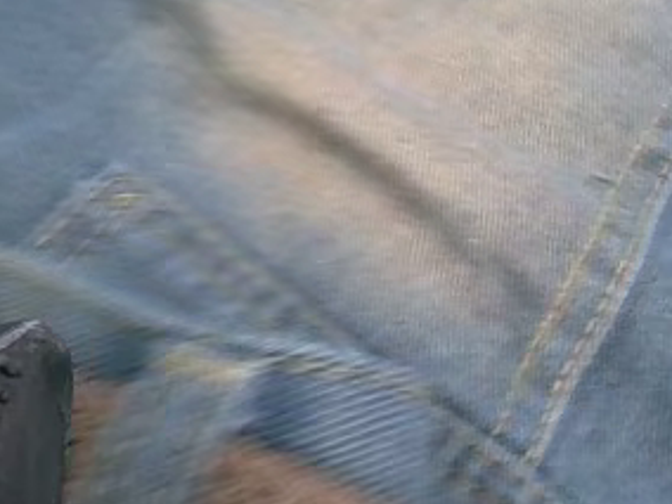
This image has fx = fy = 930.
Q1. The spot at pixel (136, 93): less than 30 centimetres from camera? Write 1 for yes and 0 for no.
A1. 1

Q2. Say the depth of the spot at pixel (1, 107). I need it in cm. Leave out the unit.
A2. 19.6

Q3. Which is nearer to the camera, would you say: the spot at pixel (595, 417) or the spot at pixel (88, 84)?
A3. spot at pixel (595, 417)

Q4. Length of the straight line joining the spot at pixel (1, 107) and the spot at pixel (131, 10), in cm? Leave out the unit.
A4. 3.9

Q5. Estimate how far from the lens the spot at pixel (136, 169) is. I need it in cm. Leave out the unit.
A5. 18.6

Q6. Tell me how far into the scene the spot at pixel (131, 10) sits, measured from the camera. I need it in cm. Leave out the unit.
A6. 21.4

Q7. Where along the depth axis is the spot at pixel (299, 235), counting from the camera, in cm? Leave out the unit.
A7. 17.9

